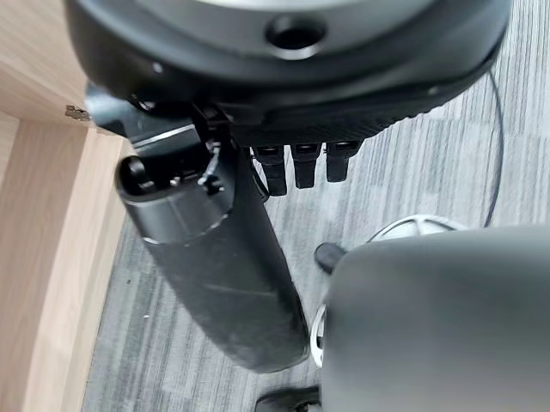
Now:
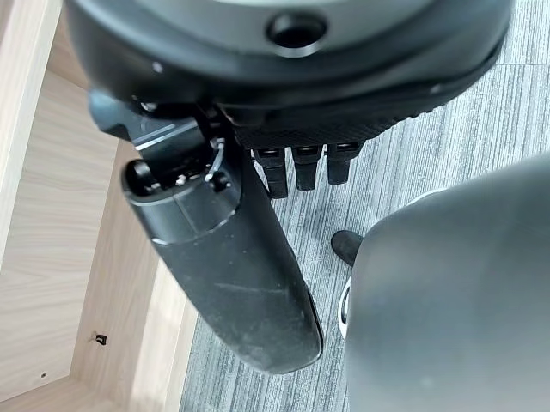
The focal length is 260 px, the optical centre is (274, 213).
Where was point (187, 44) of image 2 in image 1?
on the gripper
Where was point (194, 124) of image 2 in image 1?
on the gripper
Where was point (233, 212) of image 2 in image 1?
moved
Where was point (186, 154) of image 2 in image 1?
on the gripper
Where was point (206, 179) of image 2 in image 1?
moved
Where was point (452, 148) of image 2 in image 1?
hidden
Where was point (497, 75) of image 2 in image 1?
hidden
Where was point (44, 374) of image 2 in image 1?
out of view
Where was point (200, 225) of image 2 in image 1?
moved
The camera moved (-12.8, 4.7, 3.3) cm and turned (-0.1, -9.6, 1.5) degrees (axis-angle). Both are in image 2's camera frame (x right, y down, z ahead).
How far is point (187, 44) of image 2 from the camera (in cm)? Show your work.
In image 1: it moves with the camera, so can't triangulate
Depth by eye: about 4.3 cm
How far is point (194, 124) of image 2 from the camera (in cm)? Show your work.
In image 1: it moves with the camera, so can't triangulate
Depth by eye: about 5.8 cm
